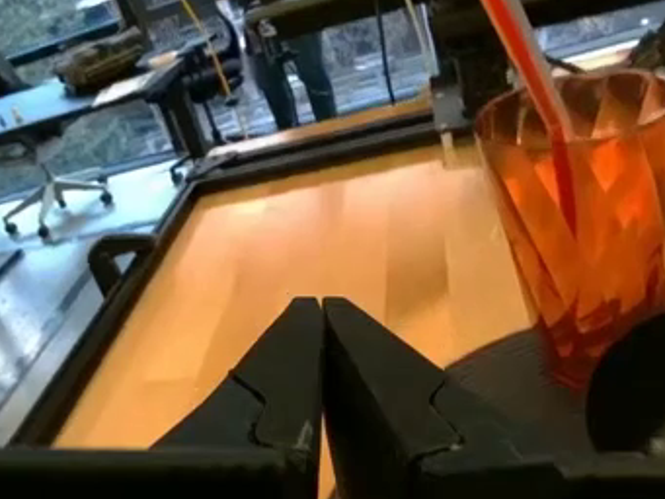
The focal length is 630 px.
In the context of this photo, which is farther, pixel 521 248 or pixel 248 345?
pixel 248 345

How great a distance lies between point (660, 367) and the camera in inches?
12.96

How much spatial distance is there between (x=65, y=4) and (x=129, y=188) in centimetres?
105.3

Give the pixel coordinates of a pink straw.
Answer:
(513,43)

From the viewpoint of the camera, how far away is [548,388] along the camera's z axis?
1.260 ft

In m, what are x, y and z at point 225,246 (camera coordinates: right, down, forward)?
(-0.116, -0.003, 0.669)

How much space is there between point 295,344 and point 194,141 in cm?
251.3

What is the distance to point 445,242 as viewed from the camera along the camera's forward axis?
559 millimetres

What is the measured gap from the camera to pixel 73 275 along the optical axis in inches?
111.85

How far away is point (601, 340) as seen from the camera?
1.145 feet

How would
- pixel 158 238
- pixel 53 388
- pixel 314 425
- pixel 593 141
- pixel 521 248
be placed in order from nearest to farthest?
pixel 314 425
pixel 593 141
pixel 521 248
pixel 53 388
pixel 158 238

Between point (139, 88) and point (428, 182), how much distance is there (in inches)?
61.23

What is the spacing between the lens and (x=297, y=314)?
0.313ft

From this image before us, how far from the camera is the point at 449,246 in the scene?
1.817 feet

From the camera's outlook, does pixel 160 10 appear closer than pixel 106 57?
No

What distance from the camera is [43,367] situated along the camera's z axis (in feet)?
7.29

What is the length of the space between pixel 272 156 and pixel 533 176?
55.2 centimetres

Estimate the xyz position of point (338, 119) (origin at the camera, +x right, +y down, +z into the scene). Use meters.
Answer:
(0.006, -0.180, 0.871)
